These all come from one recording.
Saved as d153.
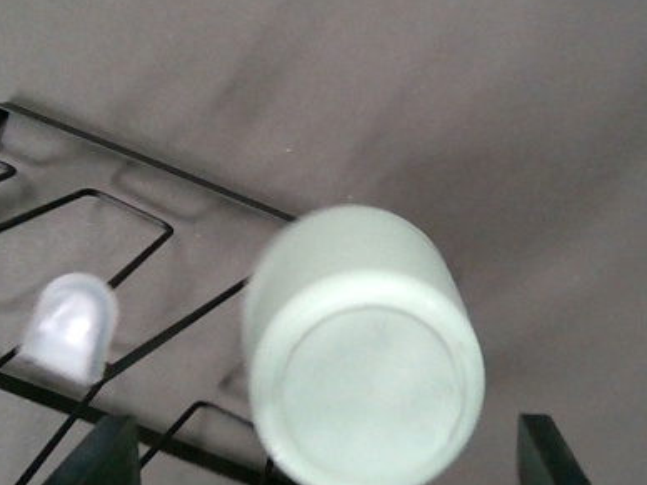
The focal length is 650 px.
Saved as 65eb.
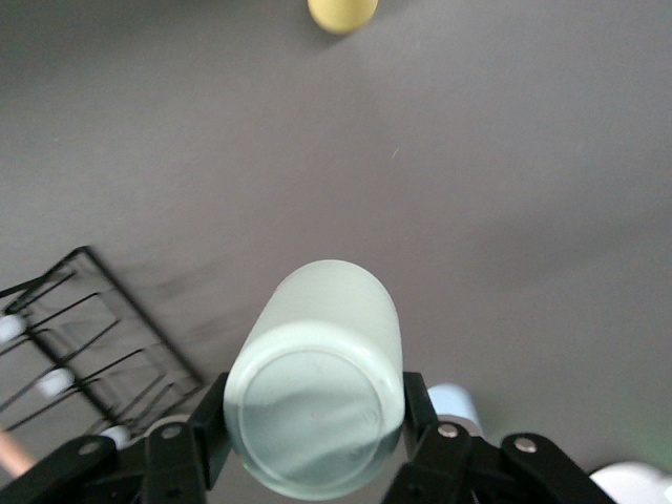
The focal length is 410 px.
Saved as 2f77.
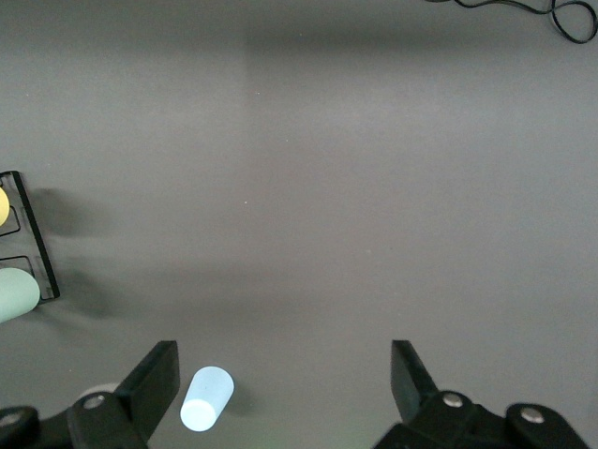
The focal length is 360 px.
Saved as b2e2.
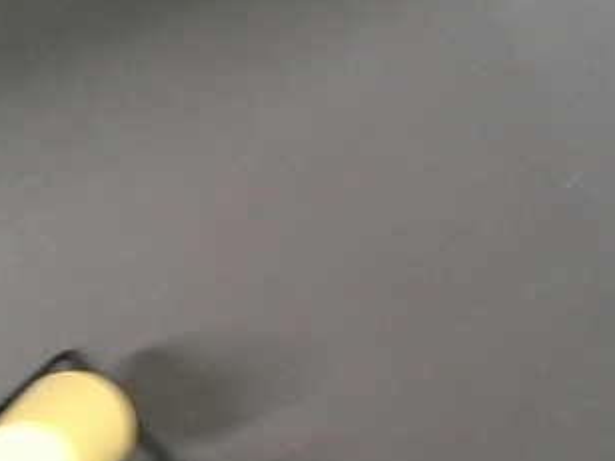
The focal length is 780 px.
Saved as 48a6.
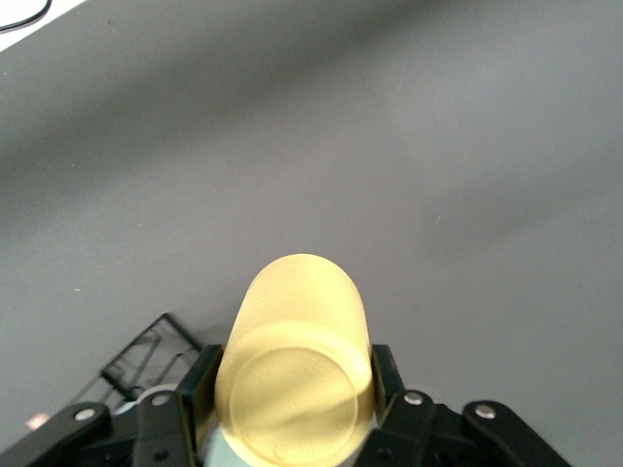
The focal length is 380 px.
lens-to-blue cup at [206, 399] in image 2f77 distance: 57.3 cm
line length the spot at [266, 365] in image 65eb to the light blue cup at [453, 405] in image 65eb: 44.3 cm
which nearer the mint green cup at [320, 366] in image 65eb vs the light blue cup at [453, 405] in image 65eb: the mint green cup
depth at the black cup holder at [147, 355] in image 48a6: 52.9 cm
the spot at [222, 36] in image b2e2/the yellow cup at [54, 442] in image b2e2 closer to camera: the yellow cup at [54, 442] in image b2e2
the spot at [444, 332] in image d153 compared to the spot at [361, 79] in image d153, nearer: the spot at [444, 332] in image d153
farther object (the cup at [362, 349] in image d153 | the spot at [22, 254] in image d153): the spot at [22, 254] in image d153
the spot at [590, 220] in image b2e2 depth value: 55.5 cm
